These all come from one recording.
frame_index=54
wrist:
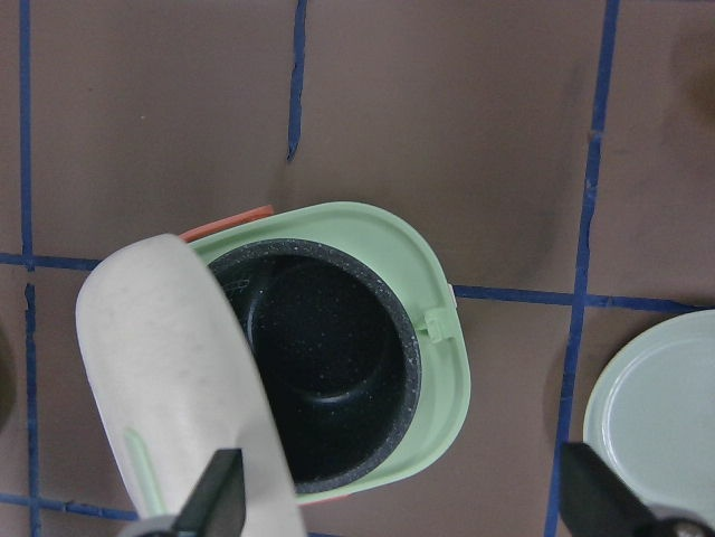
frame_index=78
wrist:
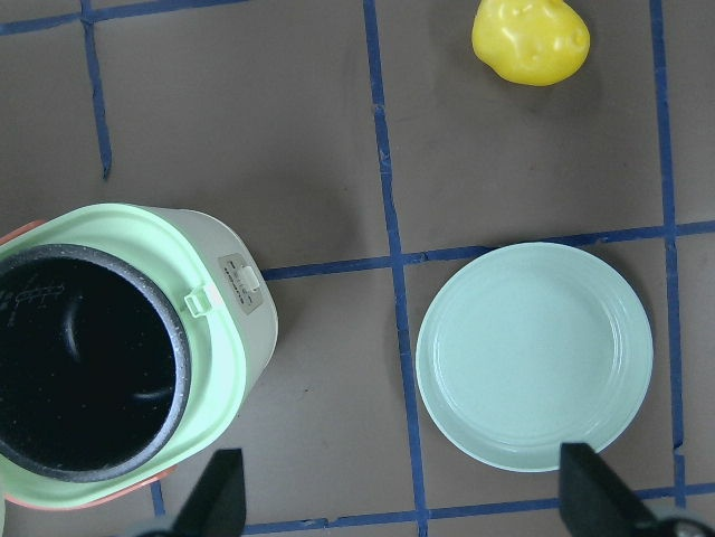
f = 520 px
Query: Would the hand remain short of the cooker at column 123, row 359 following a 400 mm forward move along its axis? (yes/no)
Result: No.
